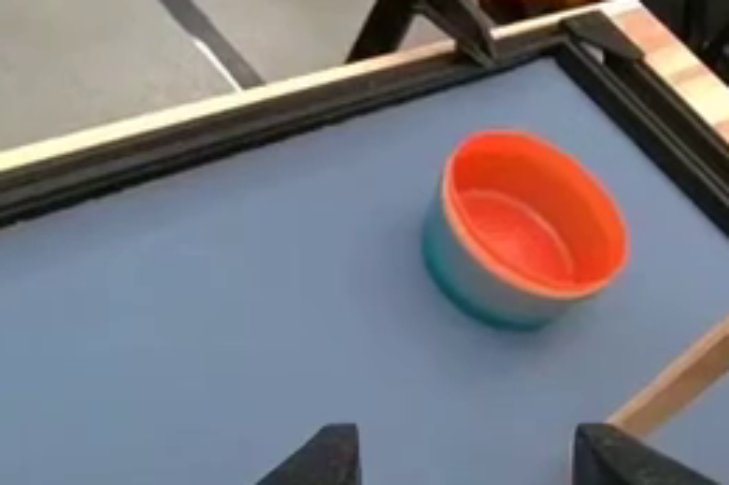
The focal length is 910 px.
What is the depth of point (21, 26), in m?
1.793
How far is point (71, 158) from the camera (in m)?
0.481
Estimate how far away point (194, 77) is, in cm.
190.5
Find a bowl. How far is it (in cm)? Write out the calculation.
Pixel: (525, 231)
Edges: (446, 163), (583, 299)
Apparent span = √((583 − 446)² + (299 − 163)²) = 193 px
Actual span ≈ 11.6 cm
Depth = focal length × actual span / apparent span = 910 × 11.6 / 193 = 54.7 cm
